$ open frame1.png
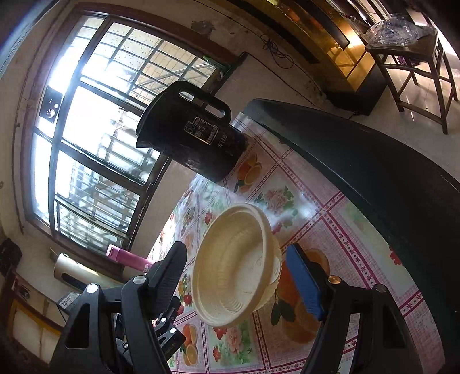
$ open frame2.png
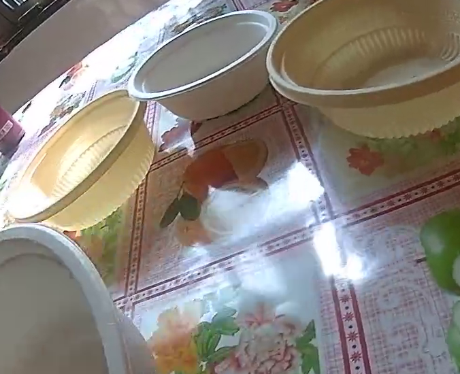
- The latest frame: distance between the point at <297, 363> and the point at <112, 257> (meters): 0.16
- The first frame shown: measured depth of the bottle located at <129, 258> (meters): 0.63
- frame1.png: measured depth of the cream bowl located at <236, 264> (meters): 0.23
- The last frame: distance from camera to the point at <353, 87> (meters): 0.27
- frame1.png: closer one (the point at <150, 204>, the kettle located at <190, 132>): kettle located at <190, 132>
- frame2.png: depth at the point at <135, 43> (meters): 0.63
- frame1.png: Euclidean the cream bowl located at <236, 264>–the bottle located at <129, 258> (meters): 0.62
